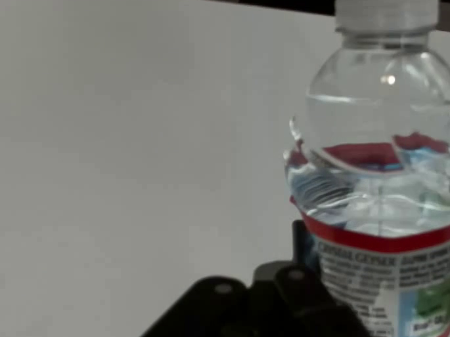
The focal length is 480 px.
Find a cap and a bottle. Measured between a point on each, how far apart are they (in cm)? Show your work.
Cap: at (381, 5), depth ≈ 12.4 cm
Bottle: at (381, 157), depth ≈ 12.7 cm
Difference in the image plane ≈ 3.9 cm
Depth difference = 12.7 − 12.4 = 0.3 cm
Straight-line distance = √(difference in the image plane² + depth difference²) = √(3.9² + 0.3²) = 3.9 cm
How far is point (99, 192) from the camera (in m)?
0.242
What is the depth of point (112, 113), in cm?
25.5
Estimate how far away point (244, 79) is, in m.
0.295
